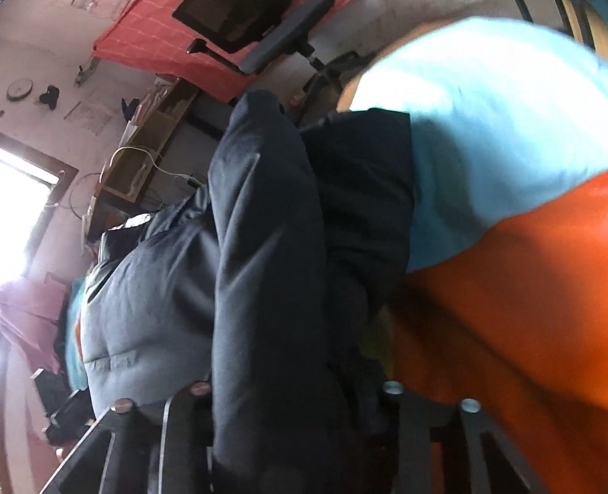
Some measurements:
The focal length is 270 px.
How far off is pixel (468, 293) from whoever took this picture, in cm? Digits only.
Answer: 12.5
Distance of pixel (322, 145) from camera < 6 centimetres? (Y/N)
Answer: N
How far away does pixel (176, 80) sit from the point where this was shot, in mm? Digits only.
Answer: 1142
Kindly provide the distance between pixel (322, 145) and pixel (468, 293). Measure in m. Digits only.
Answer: 0.111
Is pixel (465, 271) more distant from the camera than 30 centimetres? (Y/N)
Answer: N
